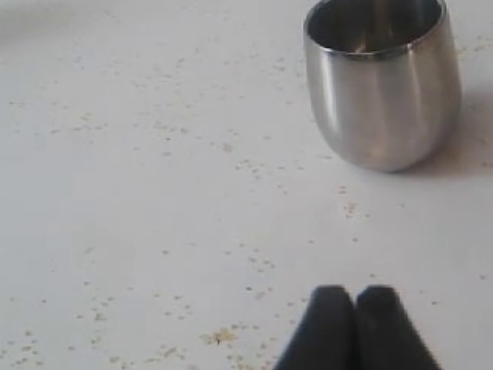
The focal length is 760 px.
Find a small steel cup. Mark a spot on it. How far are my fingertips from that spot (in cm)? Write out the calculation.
Where the fingertips would meet: at (353, 342), depth ≈ 12.0 cm
Small steel cup: at (398, 24), depth ≈ 38.4 cm
Ahead = object depth - fingertip depth = 38.4 - 12.0 = 26.4 cm
Right of the fingertips ≈ 2.6 cm
Down from the fingertips ≈ -8.9 cm
Total distance = √(ahead² + right² + down²) = √(26.4² + 2.6² + (-8.9)²) = 28.0 cm
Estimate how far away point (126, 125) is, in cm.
44.6
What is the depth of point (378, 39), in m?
0.391
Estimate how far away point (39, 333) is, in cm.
32.6
